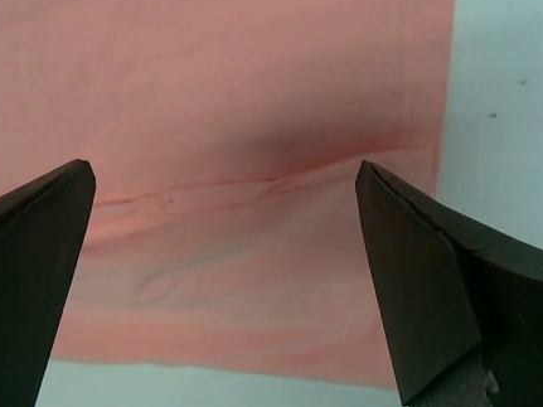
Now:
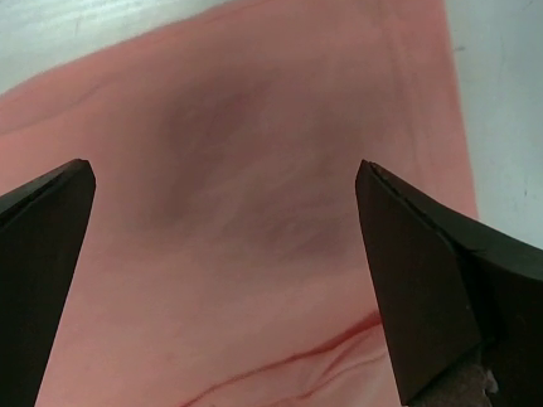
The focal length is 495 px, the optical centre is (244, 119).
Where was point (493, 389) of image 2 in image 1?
on the gripper
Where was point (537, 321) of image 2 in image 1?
on the gripper
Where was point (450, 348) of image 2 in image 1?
on the gripper
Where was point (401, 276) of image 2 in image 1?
on the gripper
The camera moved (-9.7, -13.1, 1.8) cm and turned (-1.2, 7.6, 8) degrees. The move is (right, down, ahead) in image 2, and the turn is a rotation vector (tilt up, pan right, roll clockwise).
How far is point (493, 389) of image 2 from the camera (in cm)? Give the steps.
In image 1: it moves with the camera, so can't triangulate
Depth: about 7.3 cm
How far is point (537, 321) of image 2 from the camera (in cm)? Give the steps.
In image 1: it moves with the camera, so can't triangulate
Depth: about 6.0 cm
